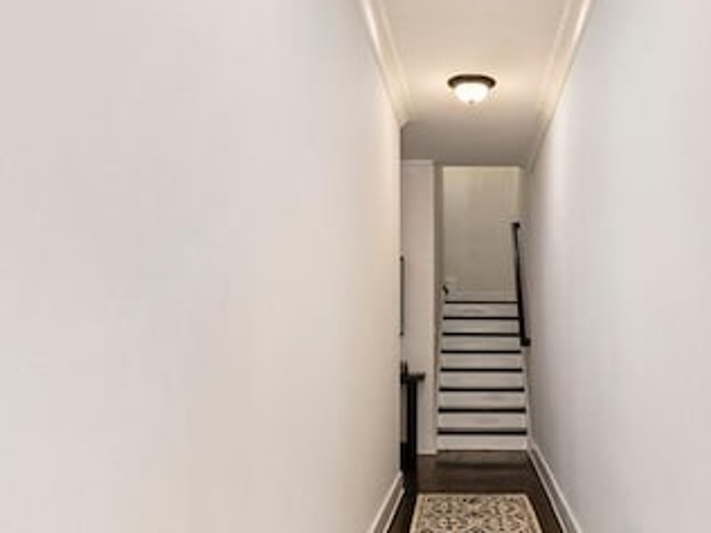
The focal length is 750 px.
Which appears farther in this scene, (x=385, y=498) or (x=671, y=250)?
(x=385, y=498)

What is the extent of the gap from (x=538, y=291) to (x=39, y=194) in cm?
537

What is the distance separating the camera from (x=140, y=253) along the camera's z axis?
122cm

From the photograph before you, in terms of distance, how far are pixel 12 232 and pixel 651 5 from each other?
6.42ft

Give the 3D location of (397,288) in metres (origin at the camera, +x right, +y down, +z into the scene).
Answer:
(0.29, 0.16, 5.03)

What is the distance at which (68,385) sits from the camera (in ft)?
3.20

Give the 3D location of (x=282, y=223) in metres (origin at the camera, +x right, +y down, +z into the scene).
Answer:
(-0.18, -0.11, 2.03)

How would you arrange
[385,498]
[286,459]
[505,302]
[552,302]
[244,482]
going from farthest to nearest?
[505,302], [552,302], [385,498], [286,459], [244,482]

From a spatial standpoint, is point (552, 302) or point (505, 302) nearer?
point (552, 302)

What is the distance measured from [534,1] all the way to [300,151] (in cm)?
180

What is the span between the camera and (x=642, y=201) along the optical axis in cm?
227

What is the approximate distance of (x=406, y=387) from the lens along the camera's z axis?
6187mm

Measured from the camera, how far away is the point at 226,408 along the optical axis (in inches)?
61.3

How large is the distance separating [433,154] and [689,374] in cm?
505

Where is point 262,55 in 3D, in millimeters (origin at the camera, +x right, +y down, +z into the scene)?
(-211, -500, 1914)

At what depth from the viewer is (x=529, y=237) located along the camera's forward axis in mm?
6747

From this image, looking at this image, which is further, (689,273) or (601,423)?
(601,423)

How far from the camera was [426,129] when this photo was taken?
582 centimetres

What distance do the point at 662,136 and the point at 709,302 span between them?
0.65 metres

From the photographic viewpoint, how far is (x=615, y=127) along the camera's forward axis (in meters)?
2.75

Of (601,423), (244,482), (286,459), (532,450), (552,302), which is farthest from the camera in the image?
(532,450)

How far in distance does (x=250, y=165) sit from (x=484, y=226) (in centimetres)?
943

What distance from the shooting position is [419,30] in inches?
155
